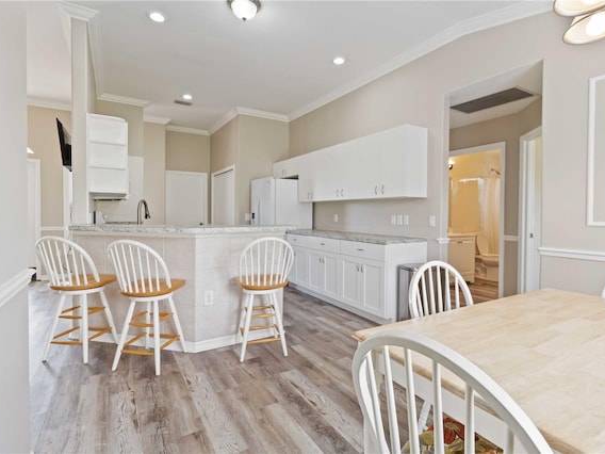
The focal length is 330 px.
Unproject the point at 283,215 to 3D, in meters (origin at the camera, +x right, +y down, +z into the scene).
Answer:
(-0.30, -0.18, 5.33)

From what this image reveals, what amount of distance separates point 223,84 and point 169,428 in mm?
4263

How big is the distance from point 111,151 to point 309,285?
2814 mm

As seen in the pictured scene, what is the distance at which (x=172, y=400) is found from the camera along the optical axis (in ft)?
6.70

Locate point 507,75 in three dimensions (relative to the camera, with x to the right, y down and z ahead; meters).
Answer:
(1.80, -1.33, 2.85)

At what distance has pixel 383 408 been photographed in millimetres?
1907

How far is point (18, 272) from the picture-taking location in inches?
52.4

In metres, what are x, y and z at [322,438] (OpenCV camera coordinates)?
(0.10, 1.09, 1.69)

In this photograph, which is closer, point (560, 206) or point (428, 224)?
point (560, 206)

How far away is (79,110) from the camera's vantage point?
322 cm

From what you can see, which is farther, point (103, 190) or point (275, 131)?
point (275, 131)

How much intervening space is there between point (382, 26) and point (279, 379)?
3.29 meters

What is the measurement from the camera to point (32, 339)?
2.99 meters

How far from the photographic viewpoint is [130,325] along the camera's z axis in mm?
2509

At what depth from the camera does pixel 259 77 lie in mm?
4413

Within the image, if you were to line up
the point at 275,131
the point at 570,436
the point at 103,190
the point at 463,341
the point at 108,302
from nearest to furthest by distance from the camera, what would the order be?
the point at 570,436 → the point at 463,341 → the point at 108,302 → the point at 103,190 → the point at 275,131

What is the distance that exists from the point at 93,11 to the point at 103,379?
317 centimetres

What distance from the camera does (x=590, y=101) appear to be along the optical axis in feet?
7.39

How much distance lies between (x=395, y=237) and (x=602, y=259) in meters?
1.90

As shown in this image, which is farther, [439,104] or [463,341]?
[439,104]

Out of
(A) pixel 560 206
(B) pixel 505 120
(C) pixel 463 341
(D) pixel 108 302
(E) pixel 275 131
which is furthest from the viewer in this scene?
(E) pixel 275 131

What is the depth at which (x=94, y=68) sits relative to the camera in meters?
4.06

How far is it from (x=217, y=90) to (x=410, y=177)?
3.15 metres
